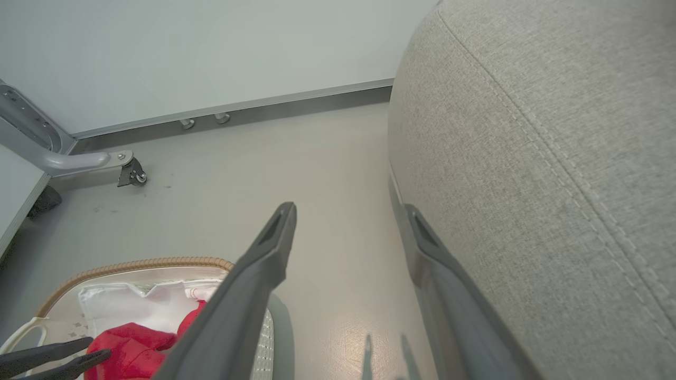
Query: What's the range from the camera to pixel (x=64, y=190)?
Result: 64.5 cm or so.
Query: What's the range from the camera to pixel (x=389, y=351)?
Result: 36.6 cm or so.
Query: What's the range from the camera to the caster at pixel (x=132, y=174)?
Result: 58.0 cm or so.
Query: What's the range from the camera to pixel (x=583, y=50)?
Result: 15.6 cm or so.
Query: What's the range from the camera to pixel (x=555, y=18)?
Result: 18.0 cm or so.
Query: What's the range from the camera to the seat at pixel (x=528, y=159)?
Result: 14.9 cm or so.
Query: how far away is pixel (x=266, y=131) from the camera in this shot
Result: Somewhere near 67.8 cm.
